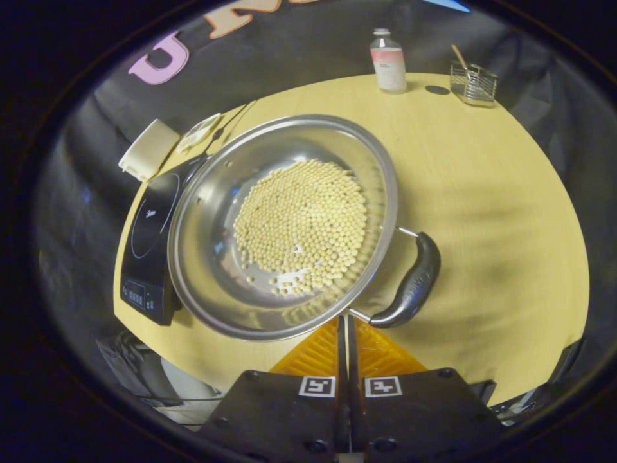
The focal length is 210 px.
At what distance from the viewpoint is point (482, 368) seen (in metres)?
0.110

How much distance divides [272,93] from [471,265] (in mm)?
699

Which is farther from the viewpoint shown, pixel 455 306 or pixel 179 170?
pixel 179 170

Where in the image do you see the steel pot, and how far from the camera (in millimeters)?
(204, 250), 271 millimeters

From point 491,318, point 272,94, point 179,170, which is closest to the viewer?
point 491,318

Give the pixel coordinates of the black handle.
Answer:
(414, 283)

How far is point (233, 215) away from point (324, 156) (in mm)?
160

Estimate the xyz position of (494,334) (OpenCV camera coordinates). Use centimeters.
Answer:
(19.0, 12.6, 12.4)

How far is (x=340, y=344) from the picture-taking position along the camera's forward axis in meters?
0.098

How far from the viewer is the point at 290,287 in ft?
0.724

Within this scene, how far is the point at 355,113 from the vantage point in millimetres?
333

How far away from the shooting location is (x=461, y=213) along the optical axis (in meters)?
0.193

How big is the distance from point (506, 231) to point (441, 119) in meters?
0.254

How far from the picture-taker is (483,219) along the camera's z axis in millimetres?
178

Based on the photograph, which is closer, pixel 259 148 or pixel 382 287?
pixel 382 287

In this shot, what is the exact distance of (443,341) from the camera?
0.485 feet

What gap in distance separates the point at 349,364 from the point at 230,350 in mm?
230

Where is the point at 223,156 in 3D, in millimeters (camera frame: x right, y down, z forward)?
(-130, -123, 269)

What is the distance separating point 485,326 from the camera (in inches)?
5.23
